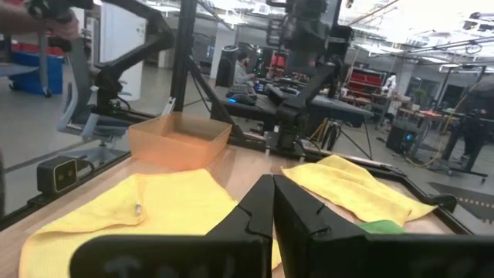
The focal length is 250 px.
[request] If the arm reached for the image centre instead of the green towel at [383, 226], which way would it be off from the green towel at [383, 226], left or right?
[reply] left
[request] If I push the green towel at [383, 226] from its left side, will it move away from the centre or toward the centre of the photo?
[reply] away from the centre
